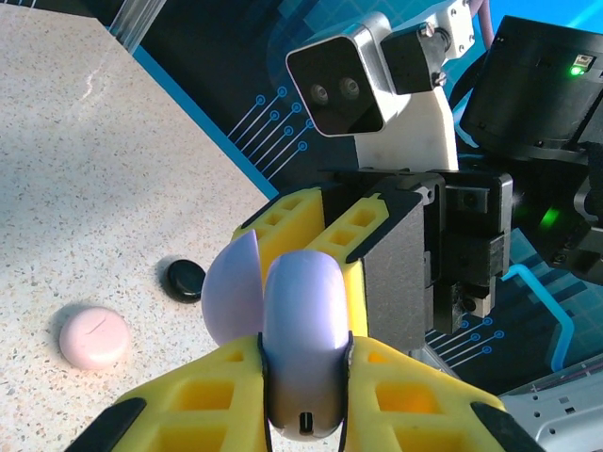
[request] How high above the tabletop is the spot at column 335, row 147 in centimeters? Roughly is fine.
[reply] ~13 cm
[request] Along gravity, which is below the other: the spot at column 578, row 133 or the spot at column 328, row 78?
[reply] The spot at column 328, row 78
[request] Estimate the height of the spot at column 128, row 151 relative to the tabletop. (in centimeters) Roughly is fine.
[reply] ~0 cm
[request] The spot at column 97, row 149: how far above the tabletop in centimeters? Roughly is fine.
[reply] ~0 cm
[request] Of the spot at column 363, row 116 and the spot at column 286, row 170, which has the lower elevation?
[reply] The spot at column 286, row 170
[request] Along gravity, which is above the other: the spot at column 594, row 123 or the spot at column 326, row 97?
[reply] The spot at column 594, row 123
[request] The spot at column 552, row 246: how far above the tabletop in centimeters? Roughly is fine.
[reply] ~30 cm
